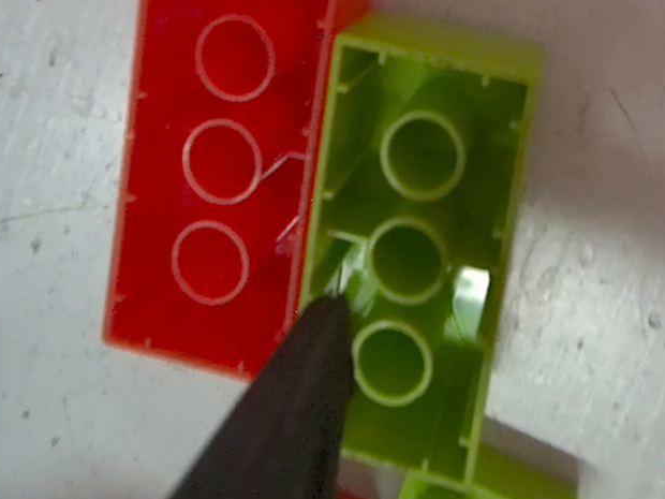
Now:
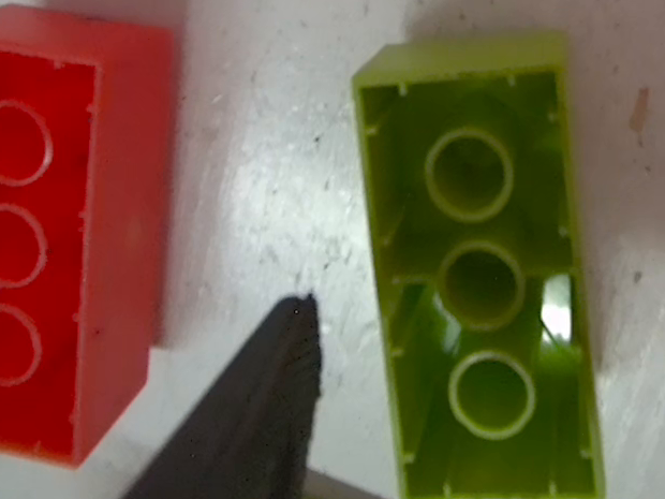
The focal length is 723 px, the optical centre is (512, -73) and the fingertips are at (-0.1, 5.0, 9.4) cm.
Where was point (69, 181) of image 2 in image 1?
[290, 100]
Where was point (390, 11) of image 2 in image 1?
out of view
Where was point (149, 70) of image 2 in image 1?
out of view
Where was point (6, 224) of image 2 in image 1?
[222, 140]
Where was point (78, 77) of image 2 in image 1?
out of view
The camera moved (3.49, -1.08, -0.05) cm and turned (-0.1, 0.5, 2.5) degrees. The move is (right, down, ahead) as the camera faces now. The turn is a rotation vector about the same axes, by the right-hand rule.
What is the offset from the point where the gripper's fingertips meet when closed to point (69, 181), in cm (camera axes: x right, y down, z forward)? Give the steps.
In image 1: (290, 100)
Lens distortion: small
Without the rotation = (290, 100) rotated by (0.1, -0.5, -2.5) degrees = (291, 109)
Shift in x = 291 - 69 = 222 px
Pixels from centre = 291 - 512 = -221 px
Depth = (focal length * move right - pixels from centre * move ahead) / shift = (723 * 3.49 - (-221) * (-0.05)) / 222 = (2523.27 - 11.05) / 222 = 2512.22 / 222 = 11.3 cm
Right of the camera ≈ -6.9 cm
Down from the camera ≈ 3.7 cm
From the fingertips = (right, down, depth) - fingertips = (-6.9, 3.7, 11.3) - (-0.1, 5.0, 9.4) = (-6.8, -1.3, 1.9) cm
Would the fingertips close on that exact spot? no
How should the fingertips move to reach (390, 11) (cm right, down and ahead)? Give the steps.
In image 1: out of view, so can't triangulate
Estimated depth ≈ 12.9 cm
Right of the camera = (x - centre x) * depth / focal length = (390 - 512) * 12.9 / 723 = -2.2 cm
Down from the camera = (y - centre y) * depth / focal length = (11 - (-73)) * 12.9 / 723 = 1.5 cm
From the fingertips = (right, down, depth) - fingertips = (-2.2, 1.5, 12.9) - (-0.1, 5.0, 9.4) = (-2.1, -3.5, 3.5) cm
Would the fingertips close on that exact spot? no
